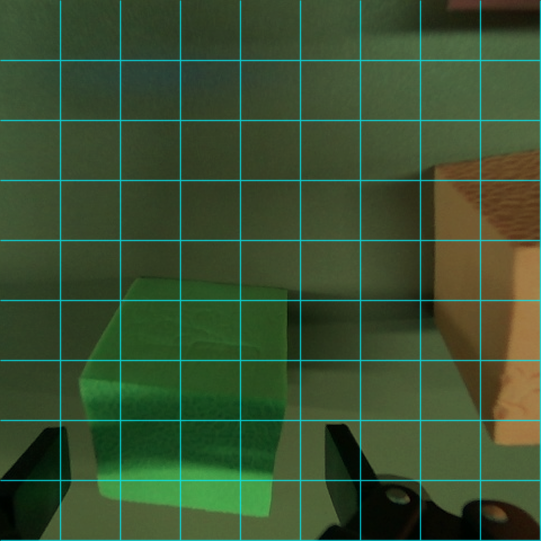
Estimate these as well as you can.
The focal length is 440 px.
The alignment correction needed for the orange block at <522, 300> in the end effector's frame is 7.5 cm right and 6.1 cm up.
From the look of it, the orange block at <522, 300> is 9.4 cm from the camera.
